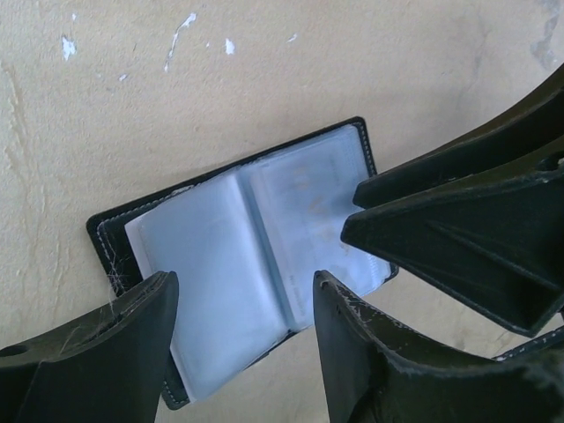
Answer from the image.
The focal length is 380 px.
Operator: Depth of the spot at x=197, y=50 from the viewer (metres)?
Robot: That's 0.175 metres.
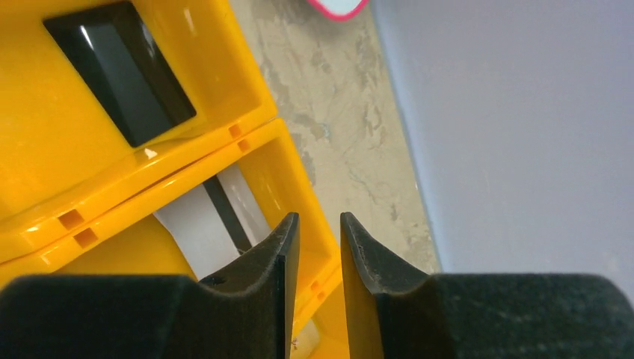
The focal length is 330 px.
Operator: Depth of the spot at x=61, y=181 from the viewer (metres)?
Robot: That's 0.189 metres.
